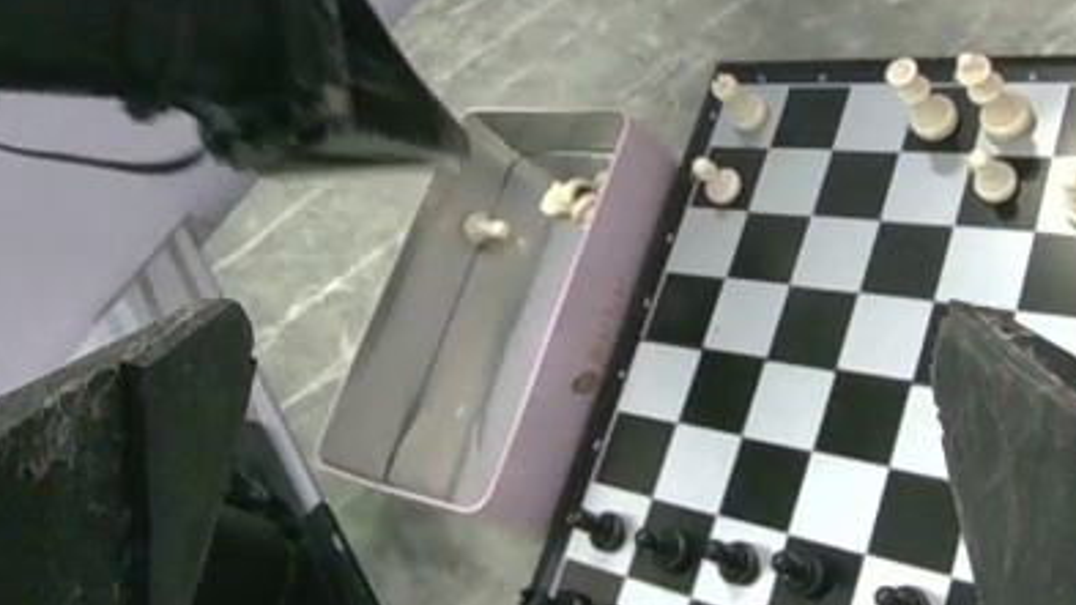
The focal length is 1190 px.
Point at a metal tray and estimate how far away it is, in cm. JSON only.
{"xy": [455, 422], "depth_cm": 56.9}
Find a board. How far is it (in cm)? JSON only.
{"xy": [762, 447], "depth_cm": 45.5}
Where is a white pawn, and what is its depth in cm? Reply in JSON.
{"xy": [987, 168], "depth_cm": 45.2}
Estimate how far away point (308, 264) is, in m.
0.70
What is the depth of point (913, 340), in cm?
44.2
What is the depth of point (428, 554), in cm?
54.2
